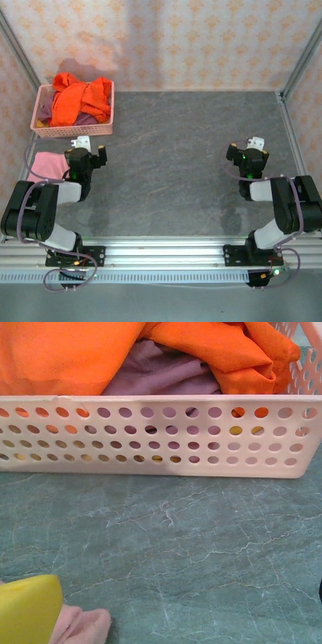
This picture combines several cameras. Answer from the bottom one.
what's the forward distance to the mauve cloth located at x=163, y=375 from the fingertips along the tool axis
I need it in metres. It's 0.147 meters.
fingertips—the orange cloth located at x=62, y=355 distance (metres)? Around 0.170 meters, I'd say.
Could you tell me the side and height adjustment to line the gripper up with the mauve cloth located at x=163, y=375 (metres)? 0.021 meters to the left and 0.058 meters up.
